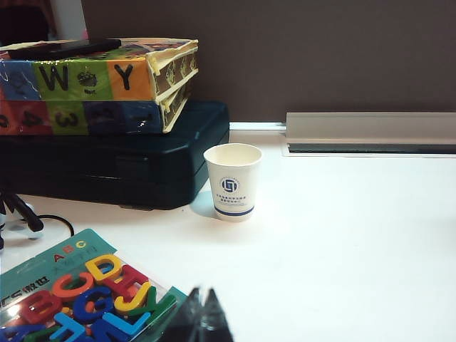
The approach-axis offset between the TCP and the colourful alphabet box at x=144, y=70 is 34.7 centimeters.
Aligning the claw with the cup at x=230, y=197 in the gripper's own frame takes 0.2 centimeters to the right and 14.3 centimeters down.
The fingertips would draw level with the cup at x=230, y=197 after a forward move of 27.0 centimeters.
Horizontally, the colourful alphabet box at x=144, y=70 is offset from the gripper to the left.
